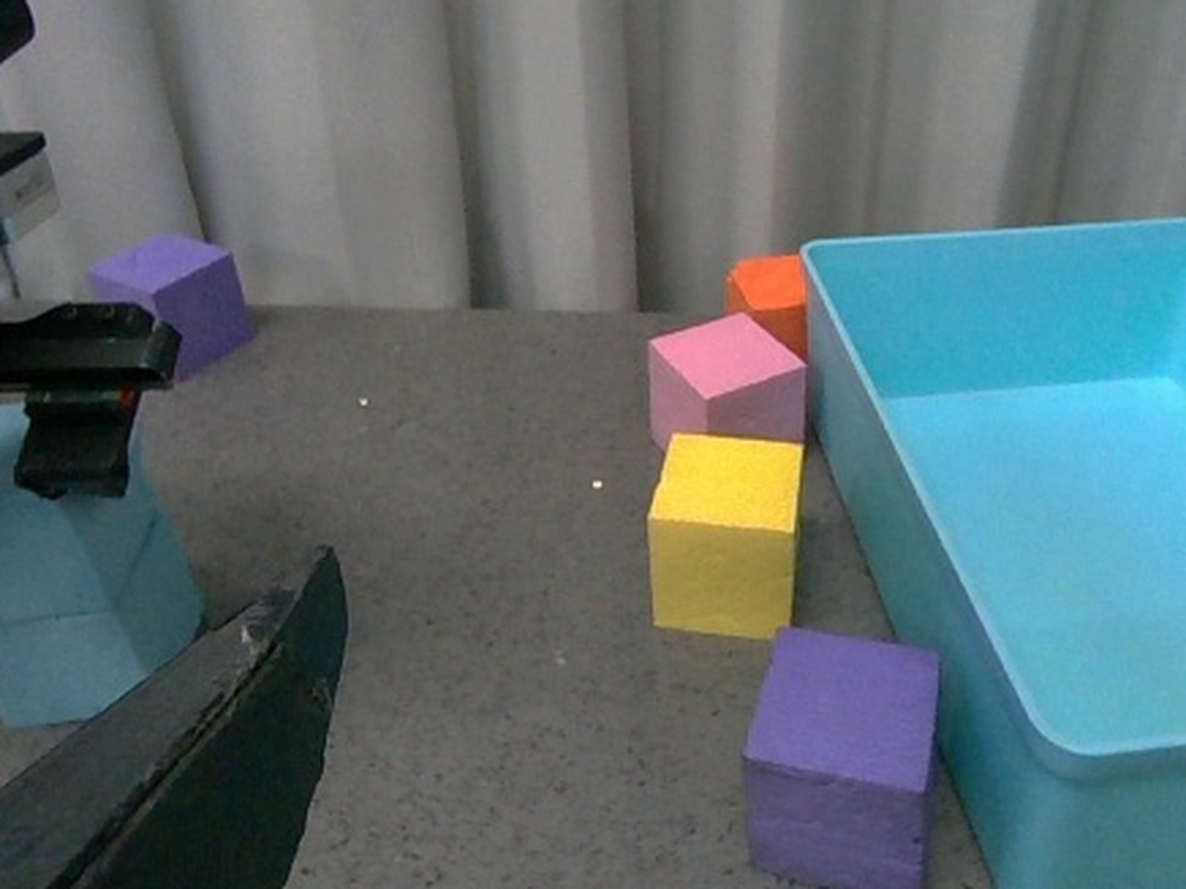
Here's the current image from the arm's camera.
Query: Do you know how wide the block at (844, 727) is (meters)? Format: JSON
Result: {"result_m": 0.059}
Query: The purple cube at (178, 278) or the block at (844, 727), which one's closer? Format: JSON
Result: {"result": "block"}
